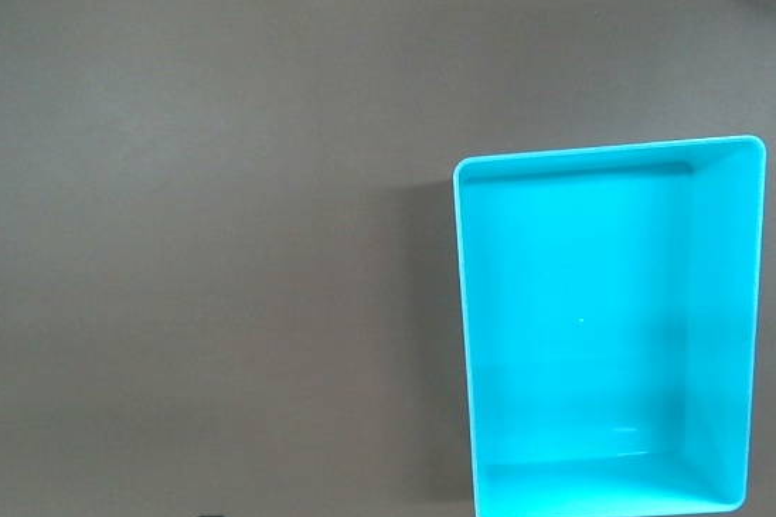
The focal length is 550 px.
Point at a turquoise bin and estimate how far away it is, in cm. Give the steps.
Position in the image: (609, 258)
Edge pixels: (465, 341), (755, 323)
Apparent size = sqrt((755 - 465)^2 + (341 - 323)^2) = 291 px
Physical size ≈ 25.8 cm
Depth = focal length * physical size / apparent size = 550 * 25.8 / 291 = 48.8 cm
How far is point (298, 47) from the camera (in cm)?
49.8
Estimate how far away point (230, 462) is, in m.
0.59
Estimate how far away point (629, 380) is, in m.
0.57
